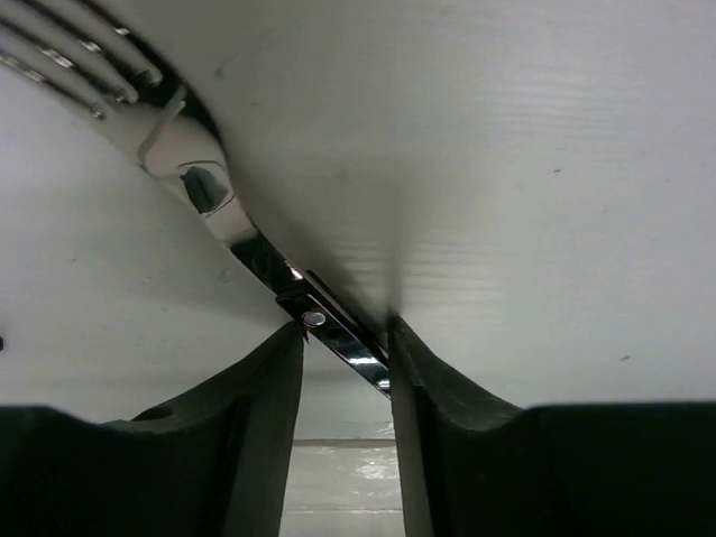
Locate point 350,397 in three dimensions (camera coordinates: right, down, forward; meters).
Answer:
(-0.003, 0.053, 0.181)

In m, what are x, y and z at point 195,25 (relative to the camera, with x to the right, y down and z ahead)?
(-0.030, -0.045, 0.081)

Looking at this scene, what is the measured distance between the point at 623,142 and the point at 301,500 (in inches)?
9.63

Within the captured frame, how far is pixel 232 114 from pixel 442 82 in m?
0.04

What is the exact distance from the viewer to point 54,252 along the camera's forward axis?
12.1cm

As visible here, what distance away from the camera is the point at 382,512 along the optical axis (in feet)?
0.90

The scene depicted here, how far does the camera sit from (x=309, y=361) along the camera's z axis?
0.16 meters

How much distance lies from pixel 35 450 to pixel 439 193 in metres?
0.09

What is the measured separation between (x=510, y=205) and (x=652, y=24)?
0.150 ft

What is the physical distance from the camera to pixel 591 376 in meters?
0.17

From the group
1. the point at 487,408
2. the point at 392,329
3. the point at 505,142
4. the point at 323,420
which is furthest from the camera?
the point at 323,420

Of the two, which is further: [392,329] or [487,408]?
[392,329]

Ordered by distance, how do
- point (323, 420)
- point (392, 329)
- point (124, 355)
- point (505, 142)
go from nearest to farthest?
point (505, 142) < point (392, 329) < point (124, 355) < point (323, 420)

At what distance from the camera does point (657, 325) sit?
0.15 meters

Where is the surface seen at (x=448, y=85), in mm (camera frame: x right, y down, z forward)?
(18, -37, 90)

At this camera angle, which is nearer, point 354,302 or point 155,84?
point 155,84

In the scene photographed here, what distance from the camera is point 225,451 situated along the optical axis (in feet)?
0.21

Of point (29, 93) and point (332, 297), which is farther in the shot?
point (332, 297)

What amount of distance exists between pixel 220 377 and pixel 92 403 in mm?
122

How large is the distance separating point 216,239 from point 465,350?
94mm

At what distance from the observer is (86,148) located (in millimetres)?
99

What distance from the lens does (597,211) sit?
0.11m

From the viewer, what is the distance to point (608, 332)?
15.3 centimetres
